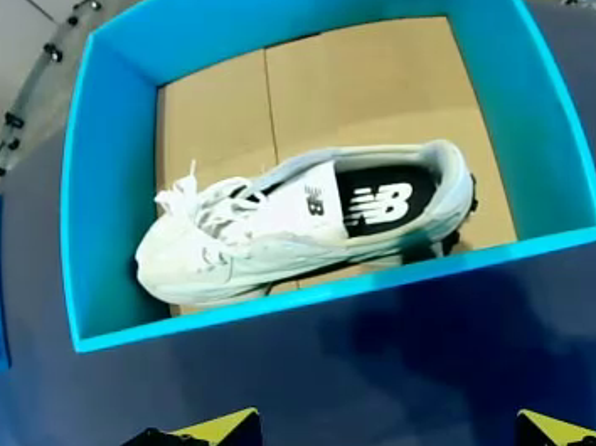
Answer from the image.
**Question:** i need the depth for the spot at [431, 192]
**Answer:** 10.4 in

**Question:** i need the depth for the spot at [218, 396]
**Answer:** 12.8 in

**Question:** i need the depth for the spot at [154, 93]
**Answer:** 15.9 in

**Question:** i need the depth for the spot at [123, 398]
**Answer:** 14.0 in

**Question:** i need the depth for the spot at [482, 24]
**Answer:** 10.3 in

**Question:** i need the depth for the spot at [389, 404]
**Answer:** 11.2 in

